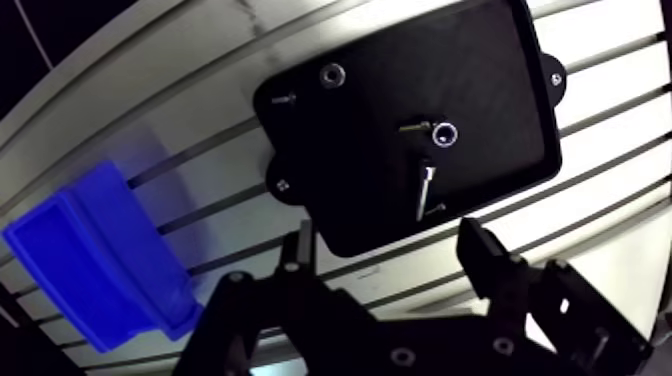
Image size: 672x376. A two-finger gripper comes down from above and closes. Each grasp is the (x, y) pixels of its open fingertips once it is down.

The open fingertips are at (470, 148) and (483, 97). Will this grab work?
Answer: No

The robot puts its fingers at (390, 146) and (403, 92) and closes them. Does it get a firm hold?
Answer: No

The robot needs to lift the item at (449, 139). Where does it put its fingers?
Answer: [[430, 155], [437, 103]]

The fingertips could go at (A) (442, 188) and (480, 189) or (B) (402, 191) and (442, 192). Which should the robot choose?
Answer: B

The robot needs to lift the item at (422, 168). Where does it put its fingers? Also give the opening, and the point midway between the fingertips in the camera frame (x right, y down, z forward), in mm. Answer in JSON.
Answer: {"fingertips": [[402, 188], [442, 190]], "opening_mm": 31, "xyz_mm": [76, -2, 283]}

